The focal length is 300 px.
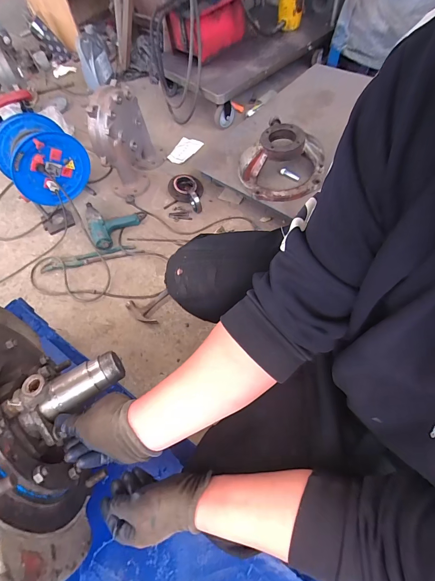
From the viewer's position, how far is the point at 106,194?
137.4 cm

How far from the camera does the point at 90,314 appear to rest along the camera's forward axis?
3.521 feet

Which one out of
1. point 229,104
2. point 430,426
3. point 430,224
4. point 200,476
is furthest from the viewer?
point 229,104

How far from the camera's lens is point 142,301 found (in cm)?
107.3

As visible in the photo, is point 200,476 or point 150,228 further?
point 150,228

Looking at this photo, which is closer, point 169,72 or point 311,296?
point 311,296

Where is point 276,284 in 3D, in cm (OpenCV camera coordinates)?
(6.4, -0.7, 32.2)

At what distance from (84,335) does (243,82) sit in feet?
4.66

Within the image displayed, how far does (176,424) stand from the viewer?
14.82 inches

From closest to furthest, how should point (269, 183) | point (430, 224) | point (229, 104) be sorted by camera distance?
point (430, 224) → point (269, 183) → point (229, 104)

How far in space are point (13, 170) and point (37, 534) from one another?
117.0 cm

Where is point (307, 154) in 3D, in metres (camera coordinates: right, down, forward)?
(0.345, -0.519, 1.134)

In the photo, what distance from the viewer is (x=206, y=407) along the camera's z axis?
0.37m

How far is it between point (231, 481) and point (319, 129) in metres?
1.46

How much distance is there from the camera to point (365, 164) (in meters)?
0.23

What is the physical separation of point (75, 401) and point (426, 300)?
1.562 feet

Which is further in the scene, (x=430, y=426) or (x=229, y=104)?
(x=229, y=104)

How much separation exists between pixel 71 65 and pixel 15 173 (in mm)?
1537

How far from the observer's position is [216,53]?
1.75 metres

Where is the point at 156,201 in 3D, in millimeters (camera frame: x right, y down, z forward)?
(-271, -396, 1331)

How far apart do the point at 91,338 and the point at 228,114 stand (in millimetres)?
1296

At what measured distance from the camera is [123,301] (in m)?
1.09

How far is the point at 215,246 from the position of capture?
1.757 ft
